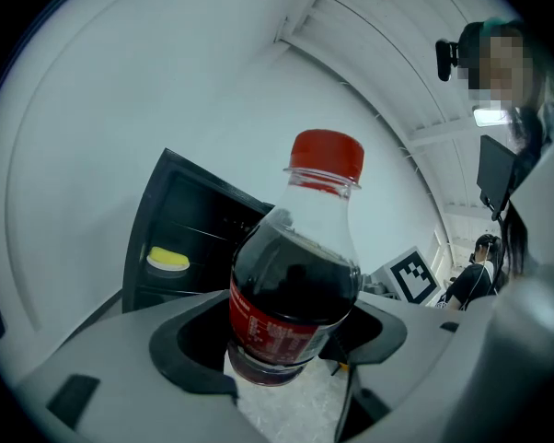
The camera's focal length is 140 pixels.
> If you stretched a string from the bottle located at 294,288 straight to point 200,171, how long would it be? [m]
0.34 meters
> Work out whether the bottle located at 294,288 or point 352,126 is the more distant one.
point 352,126
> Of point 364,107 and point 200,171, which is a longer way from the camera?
point 364,107
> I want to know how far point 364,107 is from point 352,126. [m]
0.48 meters
